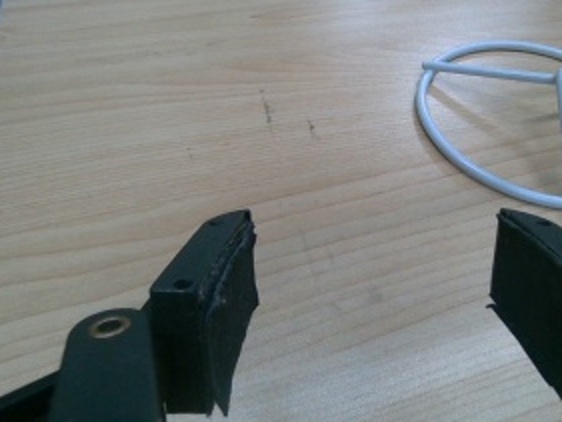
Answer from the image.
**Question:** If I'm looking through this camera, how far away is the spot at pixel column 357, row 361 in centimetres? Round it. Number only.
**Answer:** 16

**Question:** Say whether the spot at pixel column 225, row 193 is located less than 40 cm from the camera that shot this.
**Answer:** yes

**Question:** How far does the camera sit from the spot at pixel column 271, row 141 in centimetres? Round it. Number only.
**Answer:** 23

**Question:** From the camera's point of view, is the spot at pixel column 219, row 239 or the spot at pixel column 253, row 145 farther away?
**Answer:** spot at pixel column 253, row 145

